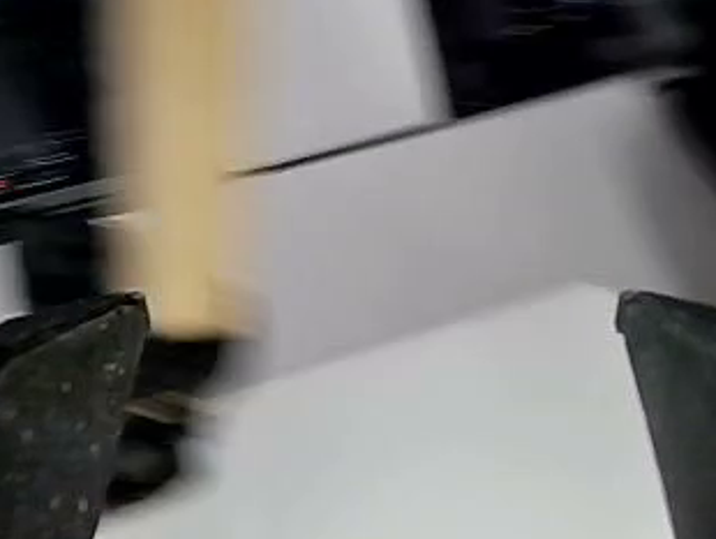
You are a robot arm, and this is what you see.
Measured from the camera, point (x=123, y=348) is 4 inches away.
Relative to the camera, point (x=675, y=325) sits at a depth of 3 inches.
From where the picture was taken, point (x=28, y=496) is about 3 inches away.
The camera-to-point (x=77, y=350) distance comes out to 3 inches.
